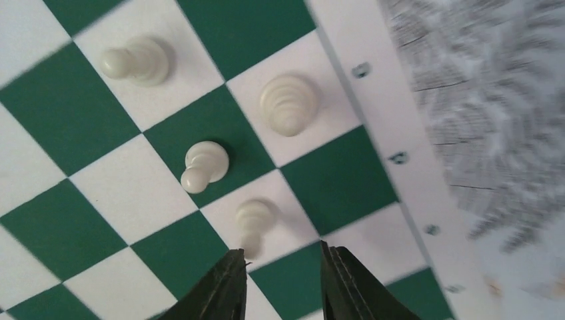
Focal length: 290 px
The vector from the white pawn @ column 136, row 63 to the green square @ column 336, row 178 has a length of 0.079 m.
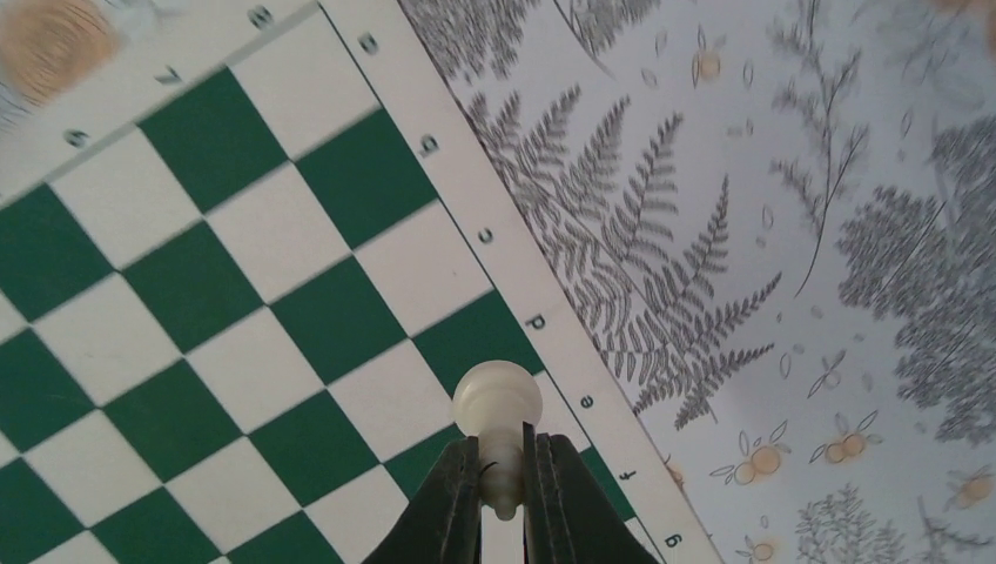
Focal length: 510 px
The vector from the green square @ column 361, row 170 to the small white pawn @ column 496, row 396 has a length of 0.100 m.
